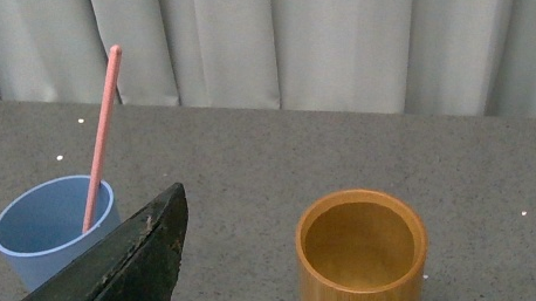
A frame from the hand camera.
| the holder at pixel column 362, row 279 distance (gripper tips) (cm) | 27.4 |
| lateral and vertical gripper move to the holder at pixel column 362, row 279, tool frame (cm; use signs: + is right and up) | [+1.5, -22.6] |
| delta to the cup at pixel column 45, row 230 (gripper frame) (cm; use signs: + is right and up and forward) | [-23.8, -21.2, +18.8] |
